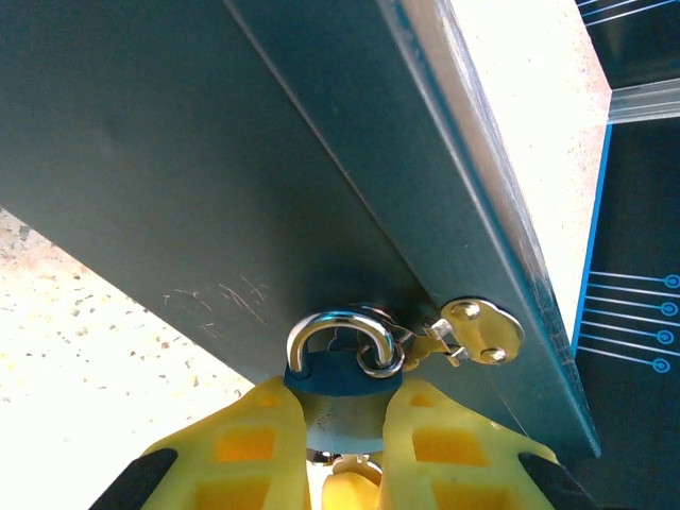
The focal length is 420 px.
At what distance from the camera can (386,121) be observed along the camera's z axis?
0.164 ft

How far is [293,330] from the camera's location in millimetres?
80

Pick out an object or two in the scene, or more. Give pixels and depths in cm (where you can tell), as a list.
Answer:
- hasp (479, 332): 7.5 cm
- padlock (338, 377): 8.3 cm
- dark blue painted box (159, 159)

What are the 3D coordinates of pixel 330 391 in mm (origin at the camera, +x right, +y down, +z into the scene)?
(-2, 27, 80)

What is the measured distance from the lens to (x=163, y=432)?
157 mm

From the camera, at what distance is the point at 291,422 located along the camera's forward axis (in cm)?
7.1

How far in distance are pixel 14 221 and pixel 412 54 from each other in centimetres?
12.9

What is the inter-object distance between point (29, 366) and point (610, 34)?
2.139ft

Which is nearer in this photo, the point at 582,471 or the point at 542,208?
the point at 542,208

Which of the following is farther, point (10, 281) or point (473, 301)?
point (10, 281)

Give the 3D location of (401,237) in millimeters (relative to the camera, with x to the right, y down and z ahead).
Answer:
(9, -3, 64)

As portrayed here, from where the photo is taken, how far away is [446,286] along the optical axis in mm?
70

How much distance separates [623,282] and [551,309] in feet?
2.00

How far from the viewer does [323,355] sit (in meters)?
0.09

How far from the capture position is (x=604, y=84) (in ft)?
1.79

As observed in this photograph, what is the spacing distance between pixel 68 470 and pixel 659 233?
2.253ft

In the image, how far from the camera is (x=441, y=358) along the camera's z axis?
0.10m

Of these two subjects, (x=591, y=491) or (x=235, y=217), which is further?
(x=591, y=491)
